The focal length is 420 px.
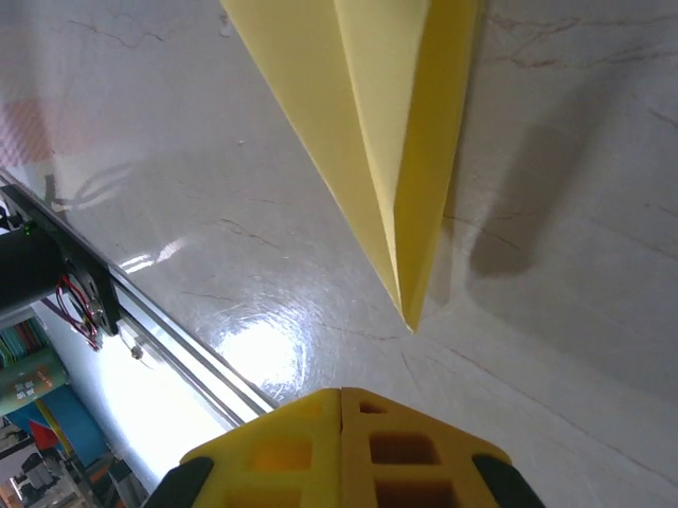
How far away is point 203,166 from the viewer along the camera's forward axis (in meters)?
0.158

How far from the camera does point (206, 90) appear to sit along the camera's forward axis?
0.138 m

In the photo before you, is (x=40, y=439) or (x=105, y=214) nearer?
(x=105, y=214)

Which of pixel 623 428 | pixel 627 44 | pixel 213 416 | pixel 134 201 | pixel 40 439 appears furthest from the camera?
pixel 40 439

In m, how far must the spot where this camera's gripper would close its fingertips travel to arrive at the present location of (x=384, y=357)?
0.044

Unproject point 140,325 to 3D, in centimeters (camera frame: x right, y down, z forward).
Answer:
(-14.2, 5.1, 30.3)

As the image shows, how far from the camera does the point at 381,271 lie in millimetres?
110

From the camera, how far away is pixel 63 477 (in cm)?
244.4

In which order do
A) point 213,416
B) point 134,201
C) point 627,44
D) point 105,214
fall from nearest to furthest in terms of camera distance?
point 627,44 → point 134,201 → point 105,214 → point 213,416

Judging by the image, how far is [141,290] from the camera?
26.8 centimetres

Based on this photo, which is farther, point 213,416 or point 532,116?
point 213,416

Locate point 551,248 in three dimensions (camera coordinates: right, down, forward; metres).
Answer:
(0.044, -0.002, 0.084)

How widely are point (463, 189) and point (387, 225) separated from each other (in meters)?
0.019

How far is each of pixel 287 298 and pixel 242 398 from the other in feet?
0.329

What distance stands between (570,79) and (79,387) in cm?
80.9

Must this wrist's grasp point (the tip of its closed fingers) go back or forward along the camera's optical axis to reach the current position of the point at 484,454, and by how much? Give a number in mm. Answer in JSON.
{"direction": "back", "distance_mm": 30}

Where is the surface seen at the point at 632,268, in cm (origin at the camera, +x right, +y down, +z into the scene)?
(5.5, 0.2, 7.6)

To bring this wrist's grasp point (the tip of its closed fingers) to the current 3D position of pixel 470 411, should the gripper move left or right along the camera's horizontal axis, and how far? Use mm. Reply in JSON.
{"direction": "right", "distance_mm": 38}

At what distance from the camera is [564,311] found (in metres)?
0.088

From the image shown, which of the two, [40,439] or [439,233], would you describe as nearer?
[439,233]

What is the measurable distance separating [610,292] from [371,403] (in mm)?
52

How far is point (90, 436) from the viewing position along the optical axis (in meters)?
0.687

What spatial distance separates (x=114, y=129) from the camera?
0.643 feet

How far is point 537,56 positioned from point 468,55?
13 millimetres

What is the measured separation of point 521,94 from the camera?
0.076m

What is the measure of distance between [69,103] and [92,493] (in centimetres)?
287.9

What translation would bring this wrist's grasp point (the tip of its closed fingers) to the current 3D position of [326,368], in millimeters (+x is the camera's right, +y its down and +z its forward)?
(-4, 8, 67)
